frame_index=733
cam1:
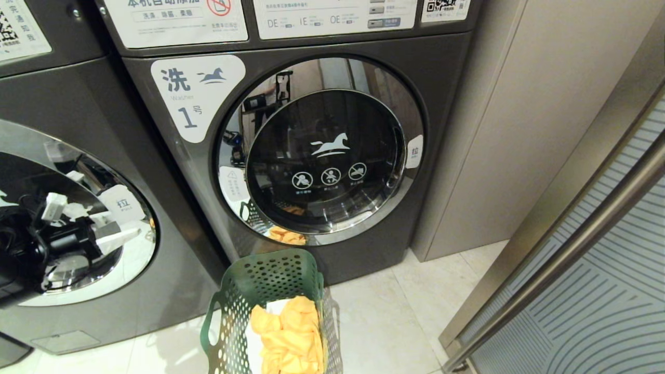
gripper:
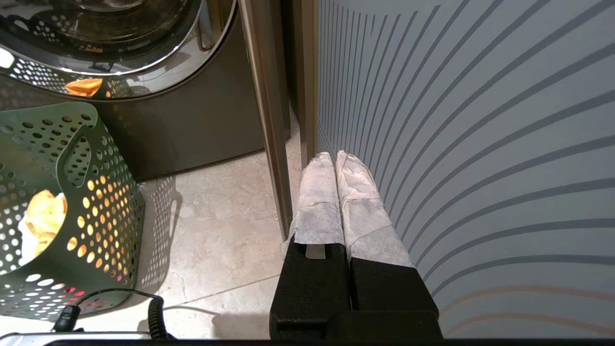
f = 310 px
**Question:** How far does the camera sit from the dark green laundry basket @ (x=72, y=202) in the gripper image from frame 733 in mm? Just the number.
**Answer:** 514

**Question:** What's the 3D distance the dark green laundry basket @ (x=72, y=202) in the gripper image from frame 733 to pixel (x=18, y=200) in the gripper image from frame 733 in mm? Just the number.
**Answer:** 321

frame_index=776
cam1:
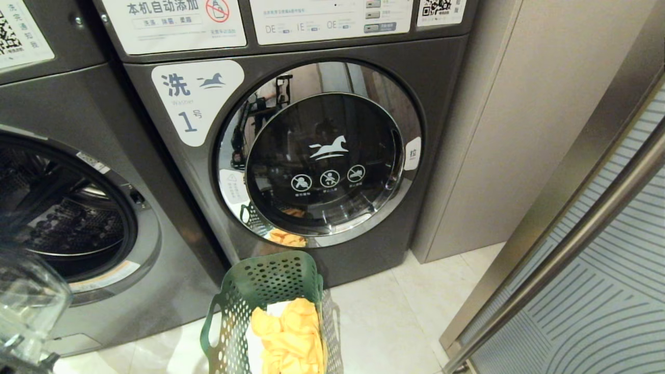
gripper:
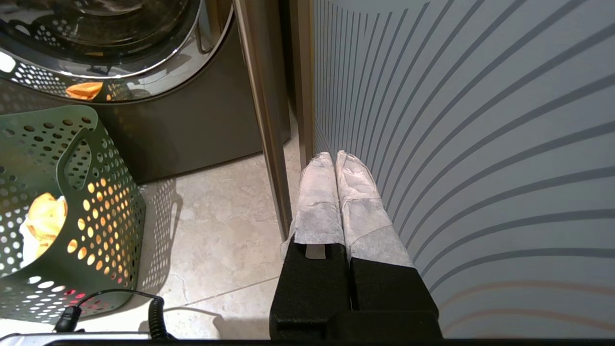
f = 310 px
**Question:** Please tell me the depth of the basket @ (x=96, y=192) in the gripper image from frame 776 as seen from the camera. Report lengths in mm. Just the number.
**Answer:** 598

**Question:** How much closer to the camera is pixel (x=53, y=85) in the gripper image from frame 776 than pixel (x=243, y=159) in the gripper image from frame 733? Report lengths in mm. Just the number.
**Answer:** 322

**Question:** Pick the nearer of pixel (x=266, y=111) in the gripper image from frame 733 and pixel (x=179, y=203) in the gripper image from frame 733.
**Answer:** pixel (x=266, y=111) in the gripper image from frame 733

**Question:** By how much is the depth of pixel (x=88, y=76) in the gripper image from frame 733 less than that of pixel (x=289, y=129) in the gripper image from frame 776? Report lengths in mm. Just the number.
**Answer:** 318

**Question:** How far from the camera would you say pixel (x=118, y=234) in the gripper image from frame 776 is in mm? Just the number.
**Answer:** 665

